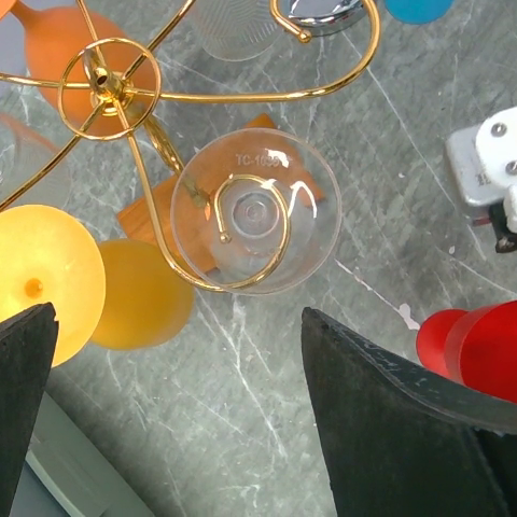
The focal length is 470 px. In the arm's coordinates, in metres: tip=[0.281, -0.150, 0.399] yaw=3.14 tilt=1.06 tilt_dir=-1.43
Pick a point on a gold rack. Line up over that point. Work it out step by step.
Gold rack: at (114, 102)
Going straight down, the gripper lands at: (273, 329)
Error right in the picture: about -0.053 m
Error up in the picture: about 0.112 m
Picture right, in the arm's axes = (cos(yaw), sin(yaw)) = (cos(3.14), sin(3.14)) = (-1.000, 0.002)
Picture up, in the arm's axes = (-sin(yaw), cos(yaw)) = (-0.002, -1.000)
Move = error right * picture right + error up * picture up = -0.053 * (-1.000, 0.002) + 0.112 * (-0.002, -1.000) = (0.053, -0.112) m
Goal = tip + move = (0.281, -0.150) + (0.053, -0.112) = (0.334, -0.262) m
Length of the move = sqrt(0.053^2 + (-0.112)^2) = 0.124 m
Lined up to begin with (within 0.02 m)? 0.124 >= 0.02, so no
